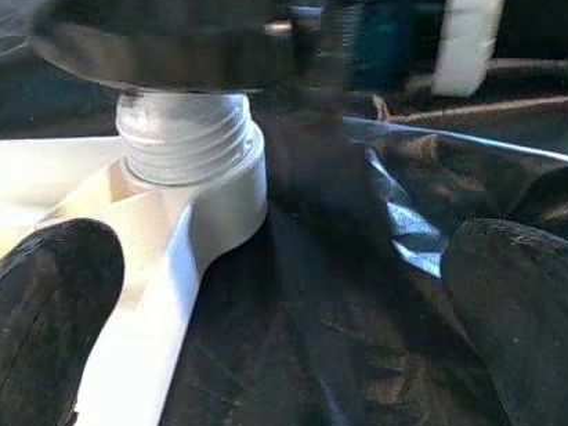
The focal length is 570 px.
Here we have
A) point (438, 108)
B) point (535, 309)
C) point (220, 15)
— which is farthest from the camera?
point (438, 108)

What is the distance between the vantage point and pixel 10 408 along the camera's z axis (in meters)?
0.06

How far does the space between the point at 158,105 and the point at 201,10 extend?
0.06m

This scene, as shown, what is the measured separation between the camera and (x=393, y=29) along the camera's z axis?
0.11 metres

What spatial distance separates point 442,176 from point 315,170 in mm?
48

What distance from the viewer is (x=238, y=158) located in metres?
0.18

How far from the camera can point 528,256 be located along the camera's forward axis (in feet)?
0.27

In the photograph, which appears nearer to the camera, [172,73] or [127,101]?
[172,73]

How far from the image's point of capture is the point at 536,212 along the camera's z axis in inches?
8.24

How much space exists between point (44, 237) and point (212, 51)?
4.7 cm

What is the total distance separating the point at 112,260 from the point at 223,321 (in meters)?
0.09

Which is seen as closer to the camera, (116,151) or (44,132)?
(116,151)

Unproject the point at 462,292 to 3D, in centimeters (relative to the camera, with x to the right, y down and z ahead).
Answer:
(3.0, 1.4, 9.9)

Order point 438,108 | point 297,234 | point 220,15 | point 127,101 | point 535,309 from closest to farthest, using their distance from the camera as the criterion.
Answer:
point 535,309 < point 220,15 < point 127,101 < point 297,234 < point 438,108

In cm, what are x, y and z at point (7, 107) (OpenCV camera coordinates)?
(-14.6, -5.6, 28.1)

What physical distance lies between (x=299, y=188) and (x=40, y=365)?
0.518ft

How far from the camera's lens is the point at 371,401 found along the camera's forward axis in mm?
160

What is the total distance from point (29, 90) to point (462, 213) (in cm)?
22.5

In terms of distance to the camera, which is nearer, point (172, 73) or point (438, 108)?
point (172, 73)

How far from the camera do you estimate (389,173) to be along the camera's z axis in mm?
217

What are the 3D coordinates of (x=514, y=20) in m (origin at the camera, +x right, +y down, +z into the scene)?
(0.045, -0.038, 0.111)

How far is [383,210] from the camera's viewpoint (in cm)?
20.8

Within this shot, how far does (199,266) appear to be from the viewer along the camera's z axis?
0.18 meters
